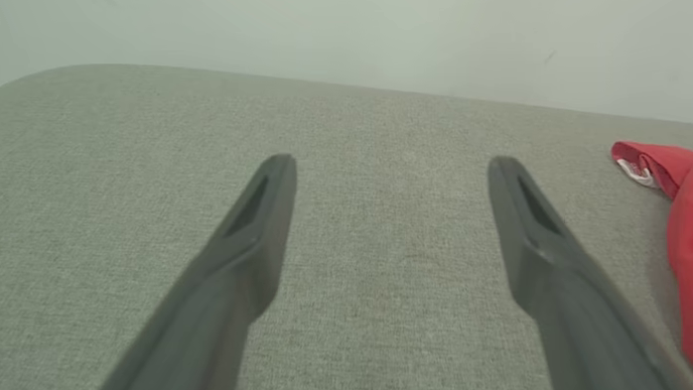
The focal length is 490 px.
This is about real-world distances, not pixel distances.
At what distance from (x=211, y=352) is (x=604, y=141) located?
0.411 m

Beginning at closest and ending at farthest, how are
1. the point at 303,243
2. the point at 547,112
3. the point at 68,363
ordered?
the point at 68,363 < the point at 303,243 < the point at 547,112

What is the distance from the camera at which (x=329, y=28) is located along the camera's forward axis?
0.611m

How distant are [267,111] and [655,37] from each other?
21.13 inches

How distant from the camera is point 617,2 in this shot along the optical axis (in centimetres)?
57.1

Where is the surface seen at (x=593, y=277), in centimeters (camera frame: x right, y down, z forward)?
(3.8, 1.3, 7.3)

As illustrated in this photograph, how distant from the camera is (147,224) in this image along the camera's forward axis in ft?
0.892

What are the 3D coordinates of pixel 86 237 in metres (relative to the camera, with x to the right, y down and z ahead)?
(-0.138, 0.022, 0.264)

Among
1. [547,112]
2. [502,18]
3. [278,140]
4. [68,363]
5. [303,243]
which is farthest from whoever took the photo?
[502,18]

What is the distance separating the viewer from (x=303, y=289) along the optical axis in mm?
242

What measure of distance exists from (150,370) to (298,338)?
0.530 ft

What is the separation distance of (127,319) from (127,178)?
0.113 metres

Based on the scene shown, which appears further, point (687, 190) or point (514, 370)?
point (687, 190)

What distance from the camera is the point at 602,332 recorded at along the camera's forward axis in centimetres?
6.6

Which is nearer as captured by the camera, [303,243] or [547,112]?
[303,243]

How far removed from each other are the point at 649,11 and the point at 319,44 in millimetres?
434

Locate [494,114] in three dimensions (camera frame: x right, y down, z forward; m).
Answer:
(0.137, -0.074, 0.428)

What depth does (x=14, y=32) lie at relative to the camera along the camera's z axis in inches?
24.83

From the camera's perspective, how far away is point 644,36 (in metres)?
0.593

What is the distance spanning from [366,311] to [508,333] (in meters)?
0.068

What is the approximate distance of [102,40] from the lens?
0.633 meters

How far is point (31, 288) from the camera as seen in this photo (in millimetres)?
237

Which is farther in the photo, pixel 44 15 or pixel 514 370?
pixel 44 15
